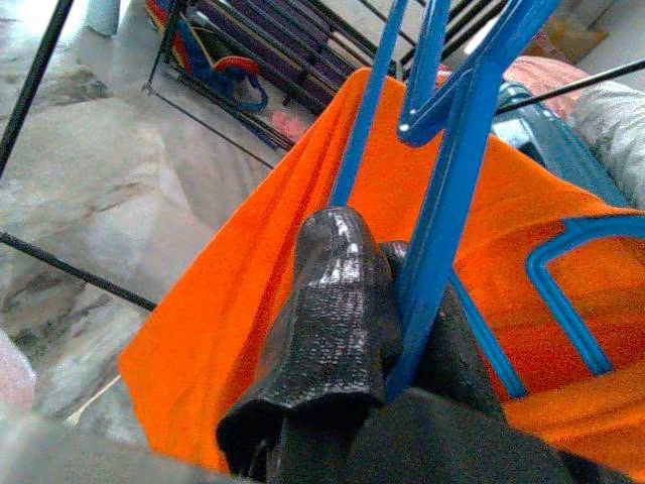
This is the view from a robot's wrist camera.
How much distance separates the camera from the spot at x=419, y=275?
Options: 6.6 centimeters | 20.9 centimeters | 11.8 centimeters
6.6 centimeters

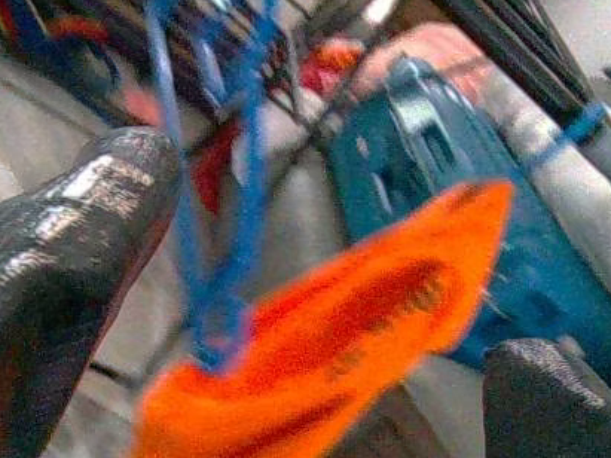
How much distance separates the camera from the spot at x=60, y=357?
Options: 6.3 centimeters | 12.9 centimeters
6.3 centimeters

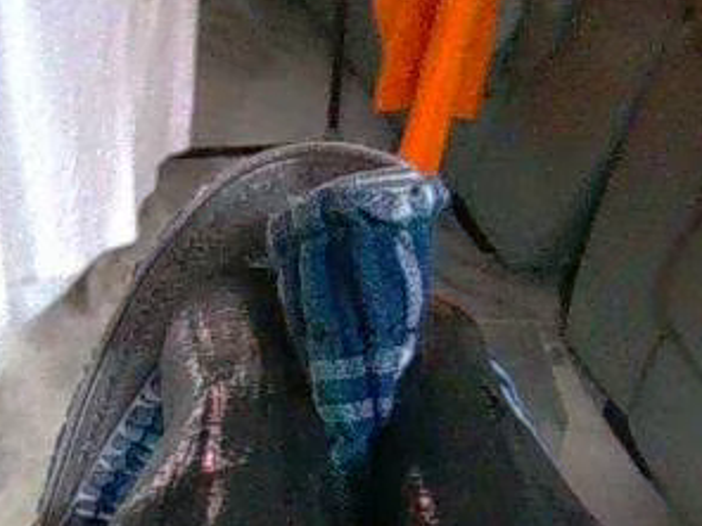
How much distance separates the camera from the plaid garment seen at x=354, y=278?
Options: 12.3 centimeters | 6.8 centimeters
6.8 centimeters

